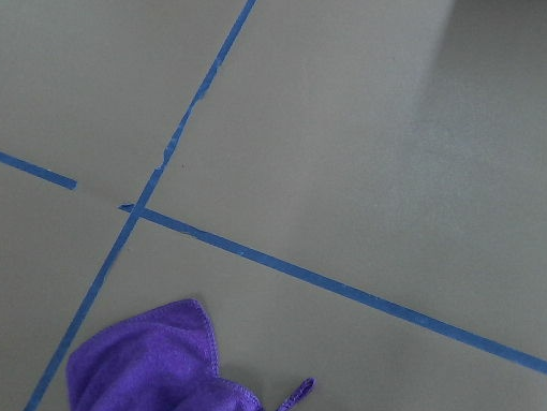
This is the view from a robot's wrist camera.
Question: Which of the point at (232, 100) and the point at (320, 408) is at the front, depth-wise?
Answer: point at (320, 408)

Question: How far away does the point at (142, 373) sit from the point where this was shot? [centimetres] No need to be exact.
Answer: 41

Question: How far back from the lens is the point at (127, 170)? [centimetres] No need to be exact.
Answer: 50

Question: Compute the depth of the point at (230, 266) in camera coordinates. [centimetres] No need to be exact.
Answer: 45

